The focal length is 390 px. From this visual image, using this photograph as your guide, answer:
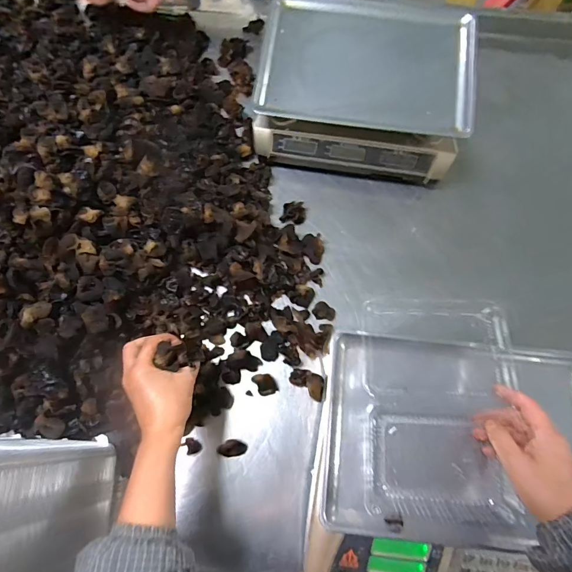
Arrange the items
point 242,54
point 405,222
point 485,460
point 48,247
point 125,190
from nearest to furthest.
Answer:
point 485,460
point 48,247
point 125,190
point 405,222
point 242,54

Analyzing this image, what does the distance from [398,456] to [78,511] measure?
390mm

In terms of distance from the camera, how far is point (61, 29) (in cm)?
78.6

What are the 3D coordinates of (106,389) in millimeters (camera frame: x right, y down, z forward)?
(-269, 157, 564)

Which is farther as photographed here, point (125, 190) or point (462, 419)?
point (125, 190)

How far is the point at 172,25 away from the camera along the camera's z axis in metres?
0.811

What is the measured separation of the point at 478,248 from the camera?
0.715m

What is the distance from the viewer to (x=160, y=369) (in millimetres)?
455

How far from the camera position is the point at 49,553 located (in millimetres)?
379

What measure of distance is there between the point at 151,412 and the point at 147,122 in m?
0.523

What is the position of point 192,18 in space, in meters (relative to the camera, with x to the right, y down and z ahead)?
(-0.196, -0.547, 0.848)

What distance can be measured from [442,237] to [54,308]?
639 millimetres

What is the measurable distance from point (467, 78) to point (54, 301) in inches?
28.34

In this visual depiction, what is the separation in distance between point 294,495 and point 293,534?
2.06 inches

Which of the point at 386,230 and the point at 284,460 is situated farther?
the point at 386,230

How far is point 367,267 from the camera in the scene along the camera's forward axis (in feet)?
2.239

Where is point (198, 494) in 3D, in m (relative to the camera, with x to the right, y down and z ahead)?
(-0.129, 0.307, 0.546)

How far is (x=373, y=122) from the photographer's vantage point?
0.671m

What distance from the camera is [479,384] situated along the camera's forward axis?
542 millimetres

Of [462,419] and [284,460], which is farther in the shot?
[284,460]

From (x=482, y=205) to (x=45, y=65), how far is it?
821 millimetres

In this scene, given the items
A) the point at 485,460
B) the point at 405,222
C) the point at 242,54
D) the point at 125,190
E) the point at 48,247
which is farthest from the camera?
the point at 242,54

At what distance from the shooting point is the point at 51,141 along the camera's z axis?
593mm
